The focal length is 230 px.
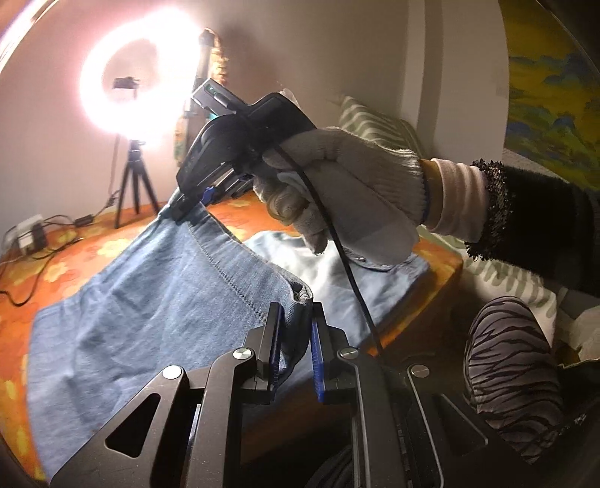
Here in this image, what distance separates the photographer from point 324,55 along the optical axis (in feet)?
2.097

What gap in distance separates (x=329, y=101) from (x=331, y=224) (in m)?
0.849

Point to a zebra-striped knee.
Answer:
[514, 375]

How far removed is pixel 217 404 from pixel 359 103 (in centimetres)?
91.4

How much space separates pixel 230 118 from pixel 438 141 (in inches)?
59.75

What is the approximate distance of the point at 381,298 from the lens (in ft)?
0.861

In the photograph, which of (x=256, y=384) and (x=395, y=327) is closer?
(x=256, y=384)

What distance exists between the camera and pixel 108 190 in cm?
46.5

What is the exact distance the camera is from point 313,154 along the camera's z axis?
0.129 metres

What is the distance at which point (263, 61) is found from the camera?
0.545 metres

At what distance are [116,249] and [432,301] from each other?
1.753ft

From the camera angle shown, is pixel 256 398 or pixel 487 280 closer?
pixel 256 398

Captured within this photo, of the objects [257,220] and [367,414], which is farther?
[257,220]

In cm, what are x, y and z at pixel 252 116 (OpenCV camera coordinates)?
(-3.0, -9.1, 13.8)

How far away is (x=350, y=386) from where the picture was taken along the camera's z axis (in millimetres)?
63

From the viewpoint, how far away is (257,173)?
13.8 centimetres

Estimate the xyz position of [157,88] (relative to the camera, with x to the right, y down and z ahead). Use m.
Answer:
(-0.344, -0.393, 0.385)

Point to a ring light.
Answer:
(138, 75)

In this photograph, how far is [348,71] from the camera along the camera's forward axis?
0.730 m
